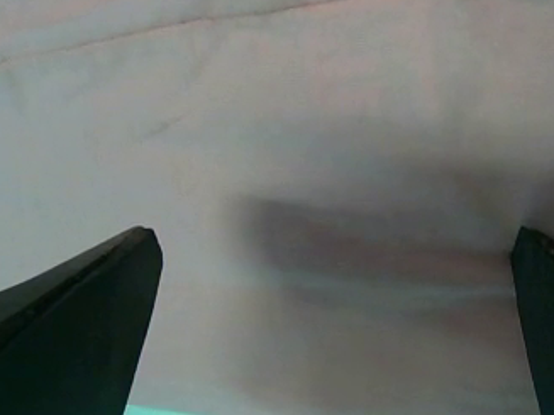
[INFO] estimated depth of the cloth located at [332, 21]: 15 centimeters.
